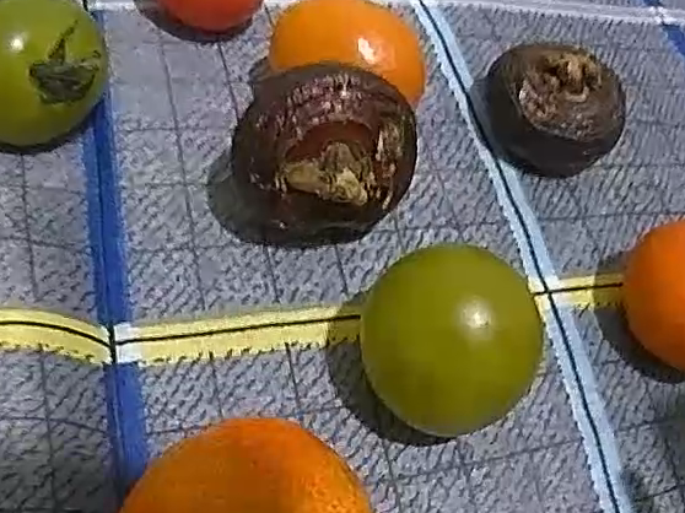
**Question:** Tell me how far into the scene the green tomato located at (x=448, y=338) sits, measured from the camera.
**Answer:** 129 mm

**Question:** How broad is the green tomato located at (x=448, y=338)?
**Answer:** 34 mm

